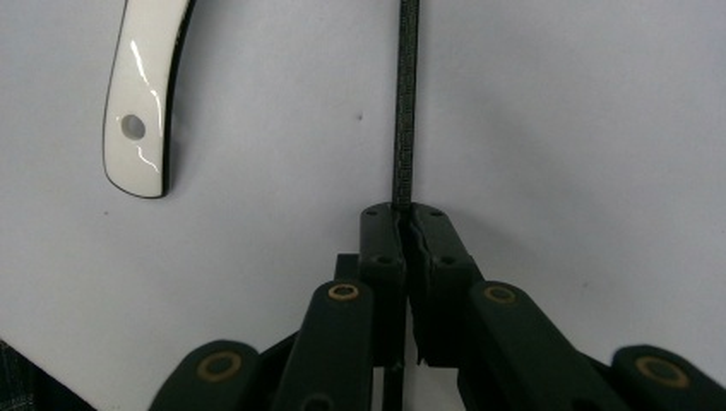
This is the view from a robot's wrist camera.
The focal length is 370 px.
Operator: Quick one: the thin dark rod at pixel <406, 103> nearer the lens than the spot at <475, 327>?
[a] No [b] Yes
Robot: a
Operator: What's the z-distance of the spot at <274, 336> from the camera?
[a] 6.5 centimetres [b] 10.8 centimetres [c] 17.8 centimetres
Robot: b
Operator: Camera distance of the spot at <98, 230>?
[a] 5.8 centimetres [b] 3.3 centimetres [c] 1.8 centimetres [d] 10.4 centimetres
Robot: d
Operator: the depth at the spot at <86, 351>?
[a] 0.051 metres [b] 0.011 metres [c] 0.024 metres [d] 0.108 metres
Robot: d
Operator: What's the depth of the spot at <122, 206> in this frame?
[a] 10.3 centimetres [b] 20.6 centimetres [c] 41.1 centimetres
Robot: a
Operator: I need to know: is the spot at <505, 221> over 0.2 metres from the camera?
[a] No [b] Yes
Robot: a
